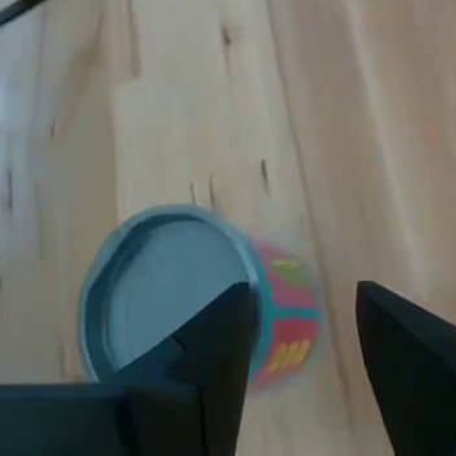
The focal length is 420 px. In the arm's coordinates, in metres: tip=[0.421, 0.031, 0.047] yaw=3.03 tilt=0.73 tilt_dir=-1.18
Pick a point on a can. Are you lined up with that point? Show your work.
Can: pixel (177, 254)
Where the gripper would land, going straight down: (347, 315)
Offset right in the image: about -0.037 m
Offset up in the image: about 0.015 m
Image right, in the arm's axes = (cos(yaw), sin(yaw)) = (cos(3.03), sin(3.03)) = (-0.994, 0.111)
Image up, in the arm's axes = (-sin(yaw), cos(yaw)) = (-0.111, -0.994)
Move = offset right * image right + offset up * image up = -0.037 * (-0.994, 0.111) + 0.015 * (-0.111, -0.994) = (0.035, -0.019) m
Target = tip + move = (0.421, 0.031) + (0.035, -0.019) = (0.456, 0.012) m
Distance to move = sqrt(0.035^2 + (-0.019)^2) = 0.040 m
Lined up (within 0.02 m)? 0.040 >= 0.02, so no
